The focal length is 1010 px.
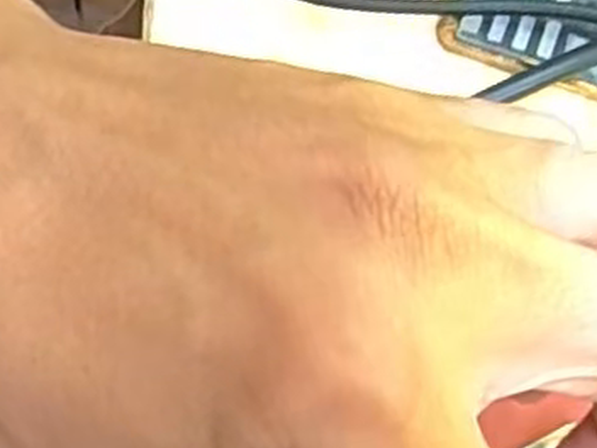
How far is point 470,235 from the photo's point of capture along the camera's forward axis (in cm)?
13.7

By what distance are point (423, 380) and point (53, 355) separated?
4.9 cm

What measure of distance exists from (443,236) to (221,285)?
0.099ft

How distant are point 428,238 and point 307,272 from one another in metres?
0.018

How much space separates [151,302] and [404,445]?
37 millimetres

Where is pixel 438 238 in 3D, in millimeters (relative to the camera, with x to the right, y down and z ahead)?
(19, 2, 135)

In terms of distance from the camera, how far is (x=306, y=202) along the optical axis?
13.4cm

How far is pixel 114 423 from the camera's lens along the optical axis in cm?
13.3

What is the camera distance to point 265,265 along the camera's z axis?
0.422 ft

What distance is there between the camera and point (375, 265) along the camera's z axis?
0.421 ft

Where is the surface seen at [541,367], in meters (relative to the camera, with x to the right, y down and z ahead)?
(0.035, 0.021, 0.144)

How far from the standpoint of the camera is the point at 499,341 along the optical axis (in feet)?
0.457

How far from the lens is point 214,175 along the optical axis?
0.138m

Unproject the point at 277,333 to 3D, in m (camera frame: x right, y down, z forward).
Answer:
(-0.003, 0.013, 0.124)

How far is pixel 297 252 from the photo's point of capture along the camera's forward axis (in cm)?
12.9

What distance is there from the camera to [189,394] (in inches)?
5.05

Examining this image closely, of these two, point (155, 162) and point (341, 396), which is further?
point (155, 162)

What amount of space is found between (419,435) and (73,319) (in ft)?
0.155

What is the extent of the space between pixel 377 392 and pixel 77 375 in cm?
4.0
